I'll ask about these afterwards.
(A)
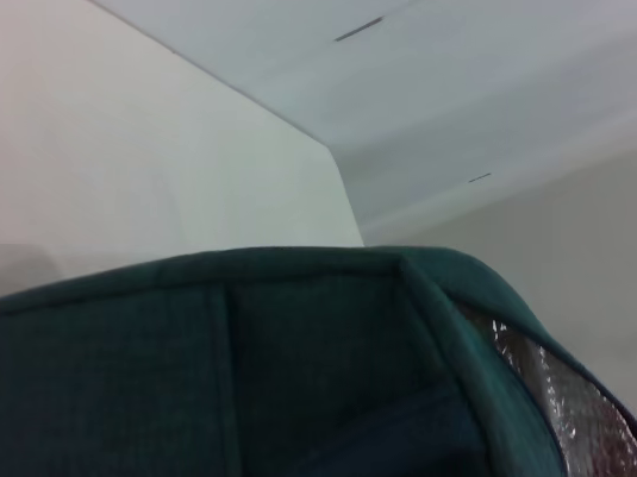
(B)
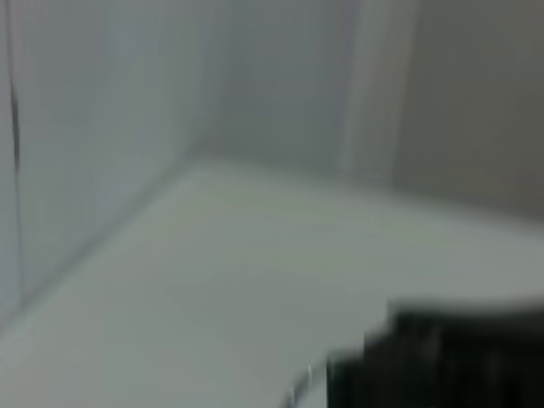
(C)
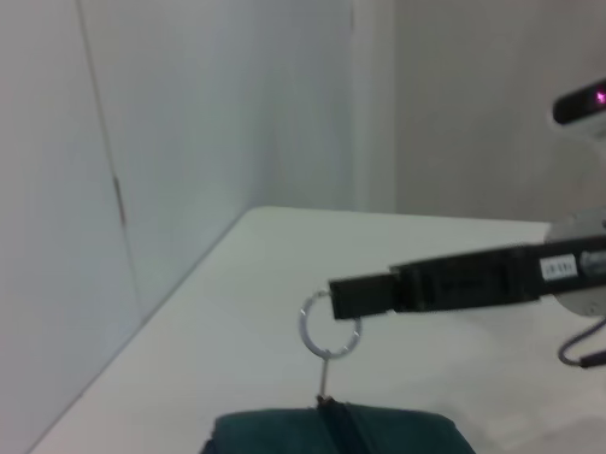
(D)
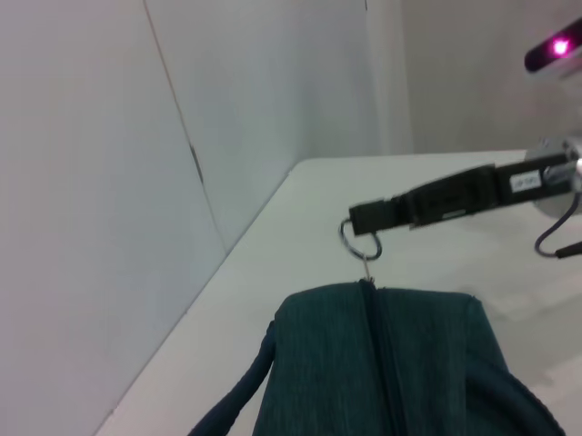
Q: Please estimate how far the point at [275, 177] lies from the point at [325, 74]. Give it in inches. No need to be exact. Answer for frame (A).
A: Around 4 inches, point to point.
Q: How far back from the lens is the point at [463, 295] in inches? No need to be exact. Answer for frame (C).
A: Approximately 15 inches.
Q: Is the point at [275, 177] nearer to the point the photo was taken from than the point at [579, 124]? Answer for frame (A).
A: yes
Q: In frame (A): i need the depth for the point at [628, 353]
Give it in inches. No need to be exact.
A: Roughly 54 inches.
